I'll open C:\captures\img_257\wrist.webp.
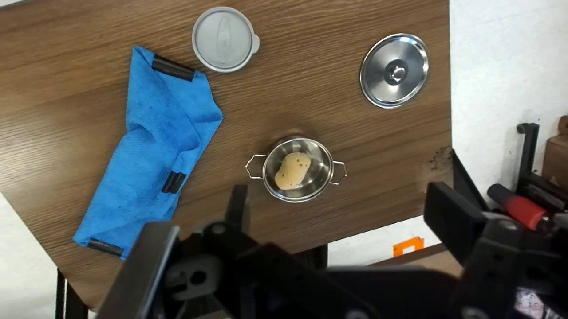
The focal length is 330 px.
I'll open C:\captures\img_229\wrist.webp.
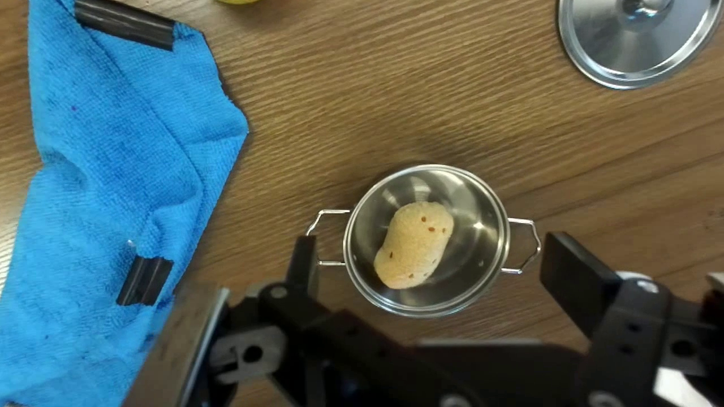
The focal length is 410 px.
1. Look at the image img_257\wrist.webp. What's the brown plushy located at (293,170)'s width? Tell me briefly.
3.8 cm or so.
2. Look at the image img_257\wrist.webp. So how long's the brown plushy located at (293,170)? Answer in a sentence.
I make the brown plushy located at (293,170) about 6.3 cm.
